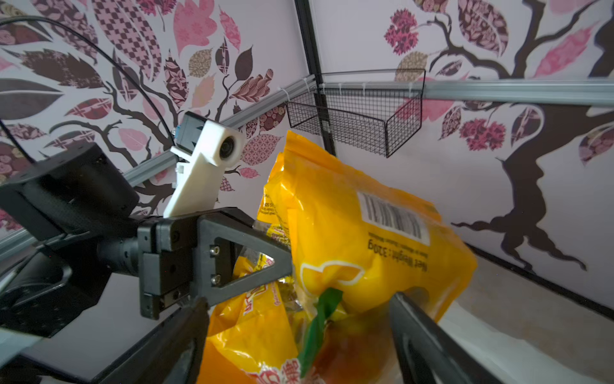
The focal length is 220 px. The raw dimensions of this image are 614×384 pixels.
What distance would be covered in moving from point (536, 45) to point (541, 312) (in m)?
0.508

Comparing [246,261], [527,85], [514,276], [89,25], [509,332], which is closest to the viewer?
[246,261]

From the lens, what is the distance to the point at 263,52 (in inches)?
24.97

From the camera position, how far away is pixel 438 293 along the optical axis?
12.7cm

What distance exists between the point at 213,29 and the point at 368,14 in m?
0.391

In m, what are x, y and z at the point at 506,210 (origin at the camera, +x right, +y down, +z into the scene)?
(0.518, 0.067, 0.534)

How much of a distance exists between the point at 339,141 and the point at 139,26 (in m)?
0.662

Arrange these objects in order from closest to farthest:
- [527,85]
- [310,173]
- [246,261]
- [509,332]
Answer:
[310,173] → [246,261] → [527,85] → [509,332]

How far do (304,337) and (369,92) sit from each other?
633mm

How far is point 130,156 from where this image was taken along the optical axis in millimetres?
522

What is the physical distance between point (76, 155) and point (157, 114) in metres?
0.398

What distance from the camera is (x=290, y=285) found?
158 millimetres

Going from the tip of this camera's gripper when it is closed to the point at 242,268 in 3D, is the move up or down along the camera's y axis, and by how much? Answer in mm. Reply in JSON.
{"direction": "down", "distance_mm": 20}

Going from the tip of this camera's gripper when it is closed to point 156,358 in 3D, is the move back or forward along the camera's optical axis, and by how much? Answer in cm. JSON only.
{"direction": "back", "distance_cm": 3.1}

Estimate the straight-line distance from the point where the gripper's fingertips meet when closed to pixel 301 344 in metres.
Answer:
0.051

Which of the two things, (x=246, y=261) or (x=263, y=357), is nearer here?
(x=263, y=357)

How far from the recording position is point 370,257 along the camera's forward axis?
11.3 centimetres

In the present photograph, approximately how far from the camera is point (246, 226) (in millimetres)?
178

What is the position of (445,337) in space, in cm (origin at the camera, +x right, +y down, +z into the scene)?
(4.5, 4.5, 6.6)

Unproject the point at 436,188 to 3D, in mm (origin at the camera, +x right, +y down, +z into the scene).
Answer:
(416, 19, 647)

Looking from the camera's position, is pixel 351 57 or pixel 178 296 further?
pixel 351 57

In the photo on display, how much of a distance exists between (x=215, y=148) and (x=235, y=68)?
0.523 m

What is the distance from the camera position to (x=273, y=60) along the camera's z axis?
25.99 inches

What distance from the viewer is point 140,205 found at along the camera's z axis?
568 mm

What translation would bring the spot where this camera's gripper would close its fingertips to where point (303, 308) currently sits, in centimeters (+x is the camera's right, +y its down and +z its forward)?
(0.5, 2.4, 4.1)

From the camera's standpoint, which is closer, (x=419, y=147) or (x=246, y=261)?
(x=246, y=261)

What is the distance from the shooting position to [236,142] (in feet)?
0.625
